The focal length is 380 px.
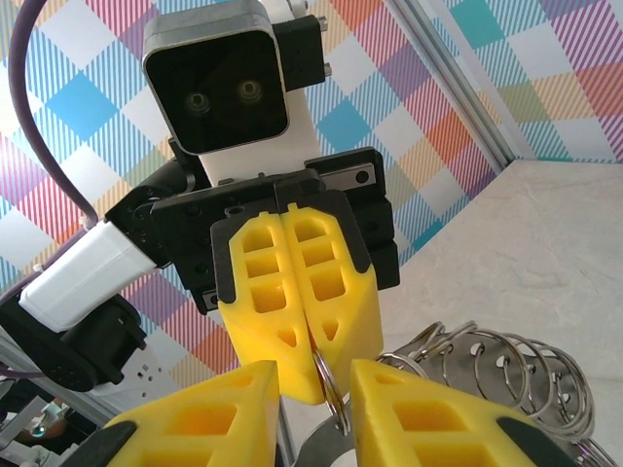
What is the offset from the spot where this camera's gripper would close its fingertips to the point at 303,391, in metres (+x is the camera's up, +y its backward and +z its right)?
(-0.008, -0.012, -0.003)

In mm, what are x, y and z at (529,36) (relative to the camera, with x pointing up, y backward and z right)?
(314, -598, 351)

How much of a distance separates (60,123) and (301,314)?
0.752 metres

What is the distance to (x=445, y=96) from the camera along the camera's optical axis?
32.50 inches

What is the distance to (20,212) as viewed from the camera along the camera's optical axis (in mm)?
698

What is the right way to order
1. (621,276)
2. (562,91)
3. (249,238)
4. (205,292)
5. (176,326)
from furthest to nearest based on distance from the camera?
(176,326), (562,91), (621,276), (205,292), (249,238)

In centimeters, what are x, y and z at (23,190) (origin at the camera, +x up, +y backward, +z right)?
(8.1, -69.1, -51.6)

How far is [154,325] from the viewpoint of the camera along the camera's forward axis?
793 millimetres

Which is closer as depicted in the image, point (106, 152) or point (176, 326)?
point (106, 152)

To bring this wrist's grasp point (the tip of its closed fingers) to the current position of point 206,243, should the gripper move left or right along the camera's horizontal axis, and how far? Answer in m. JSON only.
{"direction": "left", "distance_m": 0.045}

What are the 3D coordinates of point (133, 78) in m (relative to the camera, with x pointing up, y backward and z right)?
(0.285, -0.690, -0.314)

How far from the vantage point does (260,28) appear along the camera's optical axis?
0.376 ft

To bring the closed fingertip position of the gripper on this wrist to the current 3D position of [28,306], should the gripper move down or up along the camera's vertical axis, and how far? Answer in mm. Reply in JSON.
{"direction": "down", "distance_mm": 31}

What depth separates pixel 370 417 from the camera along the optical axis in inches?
2.56

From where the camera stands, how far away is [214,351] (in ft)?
2.739

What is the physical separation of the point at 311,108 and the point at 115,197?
0.420 m

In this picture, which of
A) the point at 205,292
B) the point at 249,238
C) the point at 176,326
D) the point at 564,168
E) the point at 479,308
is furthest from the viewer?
the point at 176,326

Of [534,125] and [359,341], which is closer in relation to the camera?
[359,341]

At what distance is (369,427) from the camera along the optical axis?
0.066 metres

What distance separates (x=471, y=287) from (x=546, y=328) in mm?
152

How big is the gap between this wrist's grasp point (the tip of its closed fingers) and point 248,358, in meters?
0.029

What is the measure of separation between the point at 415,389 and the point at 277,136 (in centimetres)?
10.4

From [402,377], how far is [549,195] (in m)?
0.724

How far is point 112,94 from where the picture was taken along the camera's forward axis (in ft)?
2.257

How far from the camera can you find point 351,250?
0.417 ft

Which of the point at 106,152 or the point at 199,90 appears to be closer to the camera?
the point at 199,90

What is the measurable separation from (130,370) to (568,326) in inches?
20.59
